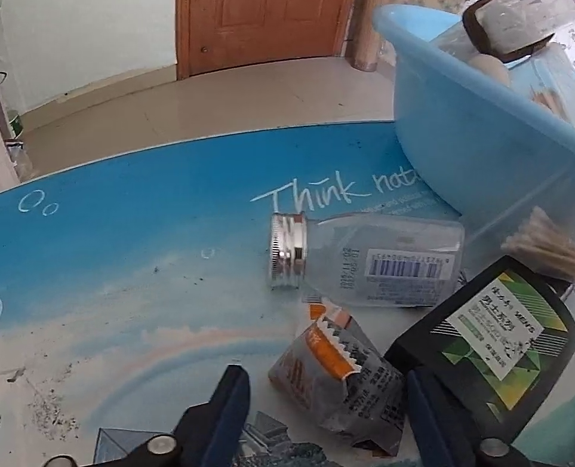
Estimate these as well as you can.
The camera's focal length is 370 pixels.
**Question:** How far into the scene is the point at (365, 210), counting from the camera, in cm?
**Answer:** 20.1 centimetres

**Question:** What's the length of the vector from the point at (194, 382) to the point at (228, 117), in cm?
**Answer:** 126.5 centimetres

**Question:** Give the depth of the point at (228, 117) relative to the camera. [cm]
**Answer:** 128.3 centimetres

